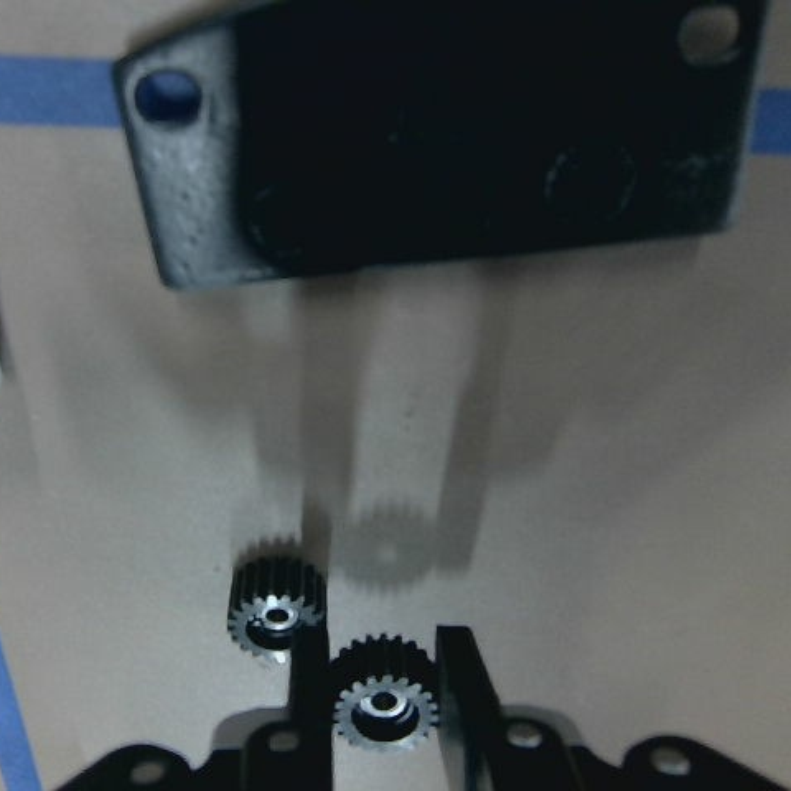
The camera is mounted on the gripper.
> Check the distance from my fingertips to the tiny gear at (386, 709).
1.0 cm
